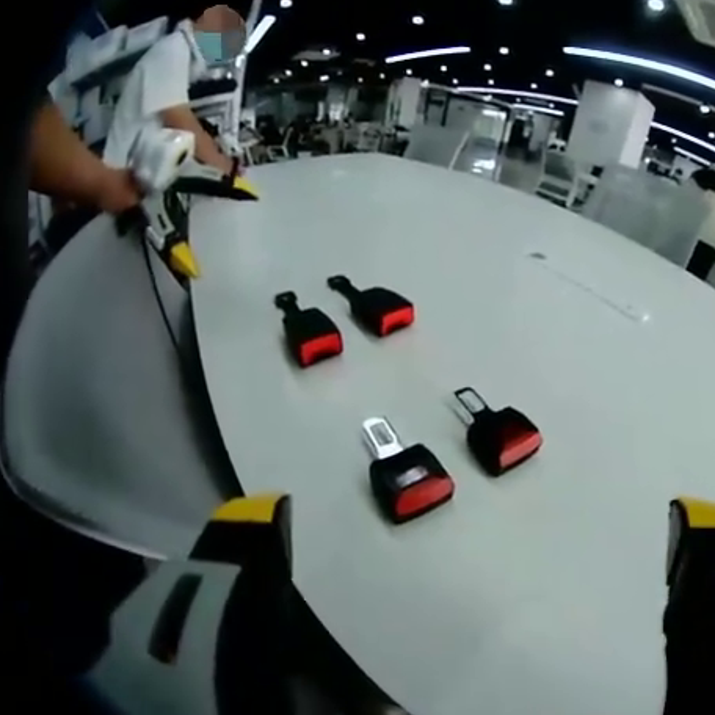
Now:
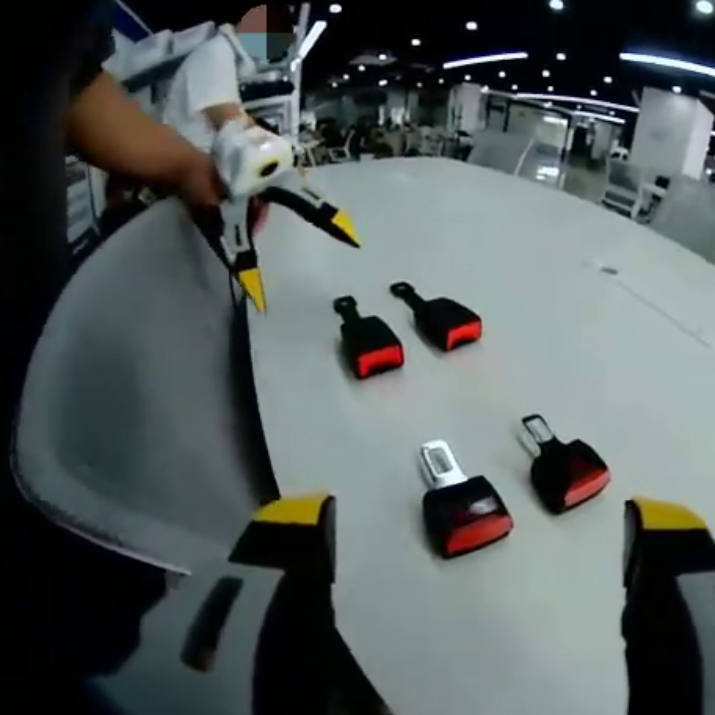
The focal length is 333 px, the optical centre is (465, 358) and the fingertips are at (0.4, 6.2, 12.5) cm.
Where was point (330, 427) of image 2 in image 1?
[278, 412]
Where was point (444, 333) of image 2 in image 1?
[379, 319]
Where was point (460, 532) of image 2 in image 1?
[406, 497]
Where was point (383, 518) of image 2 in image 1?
[335, 489]
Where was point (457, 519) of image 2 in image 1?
[403, 485]
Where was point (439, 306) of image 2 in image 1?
[374, 295]
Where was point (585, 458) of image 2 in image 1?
[516, 423]
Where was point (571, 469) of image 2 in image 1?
[503, 434]
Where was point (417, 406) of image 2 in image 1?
[358, 388]
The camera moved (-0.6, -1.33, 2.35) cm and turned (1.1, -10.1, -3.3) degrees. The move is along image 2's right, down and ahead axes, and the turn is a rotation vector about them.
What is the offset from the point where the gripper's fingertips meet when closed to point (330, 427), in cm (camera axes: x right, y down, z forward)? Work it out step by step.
In image 1: (278, 412)
Lens distortion: large, but it mostly cancels out here
With the camera's turn undone = (278, 412) rotated by (-1.1, 10.1, 3.3) degrees = (346, 406)
Parallax in y = 406 − 427 = -21 px
Pixels from centre = 406 − 358 = 48 px
Depth = (focal length × move down − pixels from centre × move ahead) ÷ parallax = (333 × (-1.33) − 48 × 2.35) ÷ (-21) = (-442.89 − 112.8) ÷ (-21) = -555.69 ÷ (-21) = 26.5 cm
Right of the camera ≈ -11.7 cm
Down from the camera ≈ 5.9 cm
Offset = (right, down, depth) − fingertips = (-11.7, 5.9, 26.5) − (0.4, 6.2, 12.5) = (-12.1, -0.3, 14.0) cm
Between the fingers? no
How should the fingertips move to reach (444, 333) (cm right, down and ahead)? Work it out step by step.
In image 1: (379, 319)
Lens distortion: too large to triangulate
Estimated depth ≈ 33.2 cm
Right of the camera = (x − centre x) × depth ÷ focal length = (444 − 465) × 33.2 ÷ 333 = -2.1 cm
Down from the camera = (y − centre y) × depth ÷ focal length = (333 − 358) × 33.2 ÷ 333 = -2.5 cm
Offset = (right, down, depth) − fingertips = (-2.1, -2.5, 33.2) − (0.4, 6.2, 12.5) = (-2.5, -8.7, 20.7) cm
Between the fingers? no
